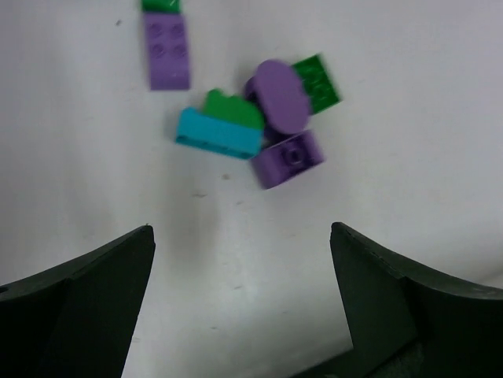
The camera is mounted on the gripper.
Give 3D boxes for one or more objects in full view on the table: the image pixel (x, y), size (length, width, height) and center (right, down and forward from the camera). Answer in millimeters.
1. teal toy block: [195, 129]; [62, 24, 32]; [-27, -40, 247] mm
2. purple toy block: [167, 44]; [56, 30, 22]; [-67, -107, 245] mm
3. purple toy block: [277, 164]; [58, 31, 23]; [29, -25, 269] mm

